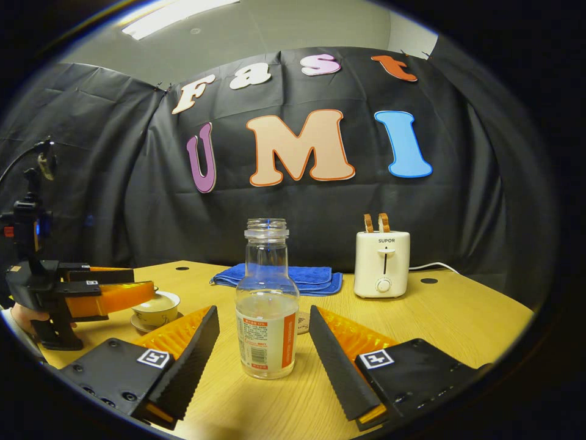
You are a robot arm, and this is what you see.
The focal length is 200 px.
Estimate the camera's range to the bottle located at [266, 305].
Answer: 0.135 m
Estimate the camera's range to pixel [354, 92].
Answer: 0.586 m
Estimate the camera's range to pixel [403, 190].
Answer: 0.564 m
